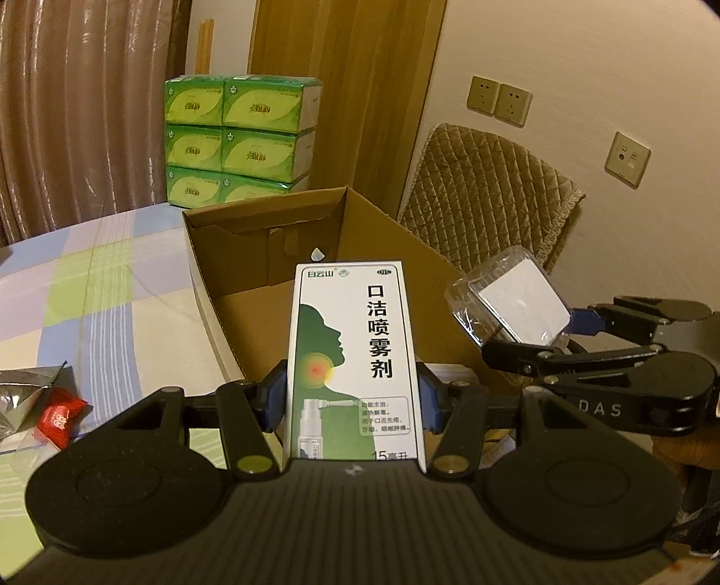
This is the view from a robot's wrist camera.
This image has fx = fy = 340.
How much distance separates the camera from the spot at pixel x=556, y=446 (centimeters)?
The depth is 5.8 cm.
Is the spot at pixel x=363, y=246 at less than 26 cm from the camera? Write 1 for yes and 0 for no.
0
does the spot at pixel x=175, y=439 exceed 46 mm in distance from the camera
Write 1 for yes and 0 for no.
1
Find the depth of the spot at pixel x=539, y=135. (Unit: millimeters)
Maybe 603 mm.
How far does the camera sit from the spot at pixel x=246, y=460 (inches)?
2.4 in or so.
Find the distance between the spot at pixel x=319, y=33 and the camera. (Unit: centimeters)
Depth: 54.5 cm.
